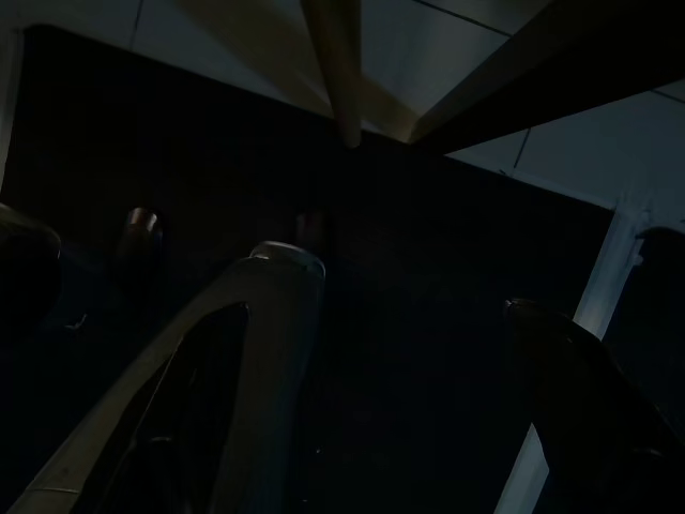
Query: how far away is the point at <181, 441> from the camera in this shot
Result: about 0.069 m
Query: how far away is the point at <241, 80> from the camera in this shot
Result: about 0.583 m
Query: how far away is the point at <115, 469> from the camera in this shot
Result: about 0.063 m
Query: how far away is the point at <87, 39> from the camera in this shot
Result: about 0.577 m
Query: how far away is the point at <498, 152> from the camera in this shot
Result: about 0.610 m
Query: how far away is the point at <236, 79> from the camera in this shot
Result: about 0.583 m
